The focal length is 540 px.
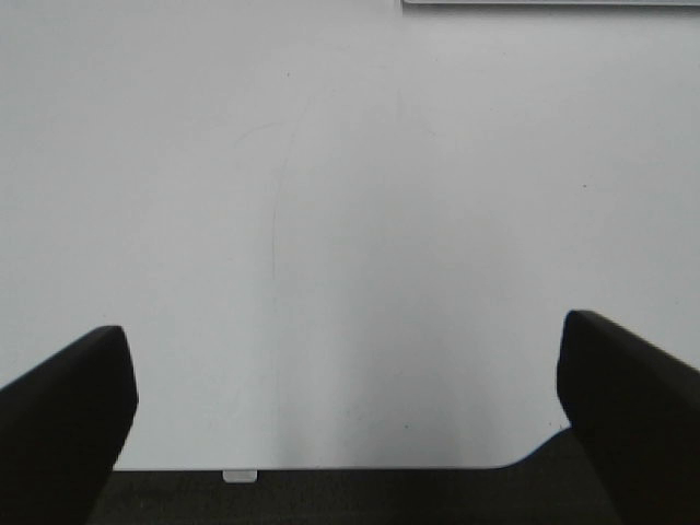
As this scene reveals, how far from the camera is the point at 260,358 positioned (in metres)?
0.335

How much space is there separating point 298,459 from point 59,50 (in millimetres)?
372

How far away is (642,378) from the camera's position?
9.2cm

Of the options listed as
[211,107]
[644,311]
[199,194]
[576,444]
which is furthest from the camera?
[211,107]

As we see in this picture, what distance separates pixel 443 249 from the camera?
367 millimetres

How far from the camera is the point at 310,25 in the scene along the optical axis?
455mm

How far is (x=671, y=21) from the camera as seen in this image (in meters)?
0.454

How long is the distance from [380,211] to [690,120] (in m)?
0.248

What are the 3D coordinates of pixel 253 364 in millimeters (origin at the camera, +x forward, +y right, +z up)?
(333, -58, -78)

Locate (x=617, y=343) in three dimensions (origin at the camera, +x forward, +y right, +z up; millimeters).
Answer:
(101, 50, -20)

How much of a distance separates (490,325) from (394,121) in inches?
6.66

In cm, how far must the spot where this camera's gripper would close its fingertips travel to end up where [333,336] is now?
22.3

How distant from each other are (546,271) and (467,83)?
164 mm

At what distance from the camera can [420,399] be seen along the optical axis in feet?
1.063

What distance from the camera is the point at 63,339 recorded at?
0.341 meters

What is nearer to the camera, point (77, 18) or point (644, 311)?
point (644, 311)

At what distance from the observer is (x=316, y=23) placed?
1.497ft

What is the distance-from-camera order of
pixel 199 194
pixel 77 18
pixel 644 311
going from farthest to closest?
1. pixel 77 18
2. pixel 199 194
3. pixel 644 311

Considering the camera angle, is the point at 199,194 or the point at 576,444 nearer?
the point at 576,444

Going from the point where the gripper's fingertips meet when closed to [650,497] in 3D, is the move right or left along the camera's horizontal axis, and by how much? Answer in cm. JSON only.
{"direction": "right", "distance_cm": 5.1}

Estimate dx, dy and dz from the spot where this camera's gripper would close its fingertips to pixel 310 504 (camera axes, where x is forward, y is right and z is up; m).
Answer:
(0.182, -0.021, -0.116)

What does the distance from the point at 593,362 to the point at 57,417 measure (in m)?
0.099

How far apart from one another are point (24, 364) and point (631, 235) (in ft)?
1.317

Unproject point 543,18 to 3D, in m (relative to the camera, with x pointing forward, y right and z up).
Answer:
(0.456, 0.163, 0.185)

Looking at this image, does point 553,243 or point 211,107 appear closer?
point 553,243

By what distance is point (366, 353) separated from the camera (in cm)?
33.6

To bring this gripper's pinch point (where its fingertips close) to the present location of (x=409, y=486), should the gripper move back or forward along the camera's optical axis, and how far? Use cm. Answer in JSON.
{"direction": "forward", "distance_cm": 18.5}
